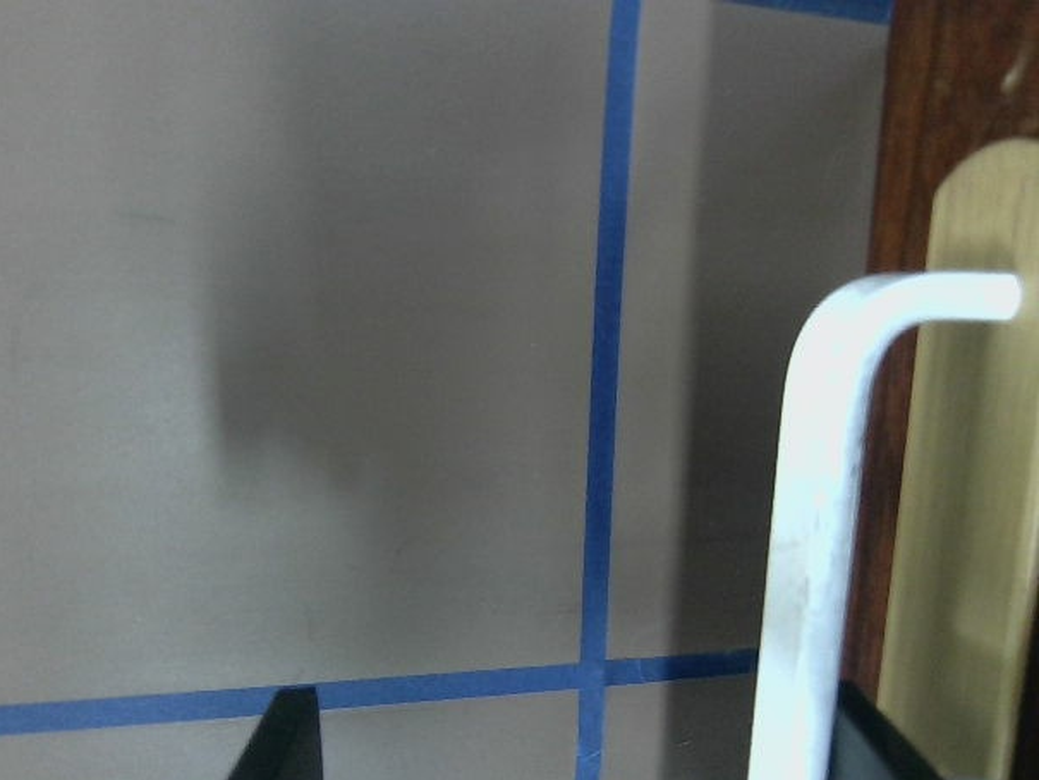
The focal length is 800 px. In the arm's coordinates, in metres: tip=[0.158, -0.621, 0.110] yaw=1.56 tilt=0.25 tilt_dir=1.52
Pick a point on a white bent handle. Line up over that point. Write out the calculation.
White bent handle: at (850, 330)
Where the gripper would land: (449, 546)
Gap right in the image ~ 0.043 m
Gap up in the image ~ 0.073 m
Image right, in the arm's axes = (cos(yaw), sin(yaw)) = (cos(1.56), sin(1.56)) = (0.011, 1.000)
Image up, in the arm's axes = (-sin(yaw), cos(yaw)) = (-1.000, 0.011)
Move = gap right * image right + gap up * image up = 0.043 * (0.011, 1.000) + 0.073 * (-1.000, 0.011) = (-0.073, 0.044) m
Target = tip + move = (0.158, -0.621) + (-0.073, 0.044) = (0.085, -0.577) m
Length of the move = sqrt((-0.073)**2 + 0.044**2) = 0.085 m
Lined up already (within 0.02 m)? 0.085 >= 0.02, so no
